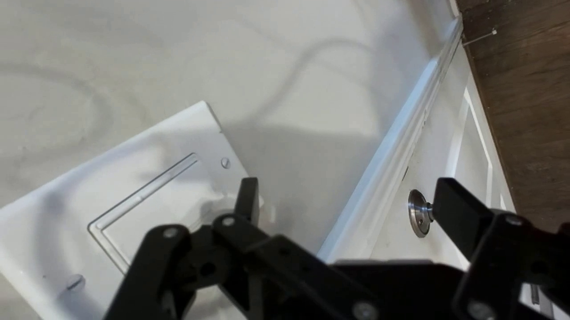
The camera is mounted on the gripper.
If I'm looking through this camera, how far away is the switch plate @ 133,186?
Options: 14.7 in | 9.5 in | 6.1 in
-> 6.1 in
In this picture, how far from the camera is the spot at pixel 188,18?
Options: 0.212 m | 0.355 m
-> 0.212 m
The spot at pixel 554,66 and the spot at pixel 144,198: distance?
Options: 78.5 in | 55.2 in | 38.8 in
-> 55.2 in
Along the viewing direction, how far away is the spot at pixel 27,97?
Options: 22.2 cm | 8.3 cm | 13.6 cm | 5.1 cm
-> 13.6 cm
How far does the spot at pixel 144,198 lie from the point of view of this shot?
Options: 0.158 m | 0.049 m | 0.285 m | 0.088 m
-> 0.158 m
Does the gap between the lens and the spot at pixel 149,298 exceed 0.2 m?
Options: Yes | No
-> No
